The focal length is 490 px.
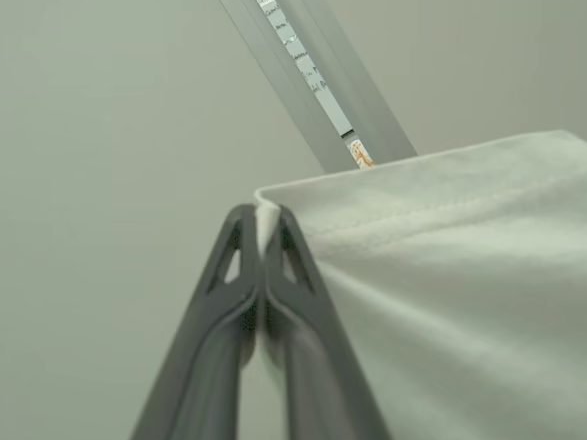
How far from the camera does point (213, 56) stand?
463mm

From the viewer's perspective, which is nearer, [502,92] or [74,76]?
[74,76]

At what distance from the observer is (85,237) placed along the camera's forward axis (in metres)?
0.43

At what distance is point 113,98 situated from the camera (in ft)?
1.46

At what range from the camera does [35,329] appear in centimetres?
42.1

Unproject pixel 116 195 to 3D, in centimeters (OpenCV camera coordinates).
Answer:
(-16.4, -2.3, 43.9)

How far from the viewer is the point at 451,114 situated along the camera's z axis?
0.49 meters

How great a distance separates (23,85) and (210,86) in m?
0.18

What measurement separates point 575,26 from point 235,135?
36.7cm

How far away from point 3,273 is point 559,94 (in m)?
0.56

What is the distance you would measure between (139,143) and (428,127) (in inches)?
11.01

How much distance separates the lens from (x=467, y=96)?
0.50 m

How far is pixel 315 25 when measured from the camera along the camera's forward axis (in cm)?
48.5

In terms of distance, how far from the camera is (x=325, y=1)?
487 mm

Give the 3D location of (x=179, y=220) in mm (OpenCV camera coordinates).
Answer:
(-106, 0, 447)

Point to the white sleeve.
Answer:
(550,302)

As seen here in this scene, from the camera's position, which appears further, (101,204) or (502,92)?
(502,92)
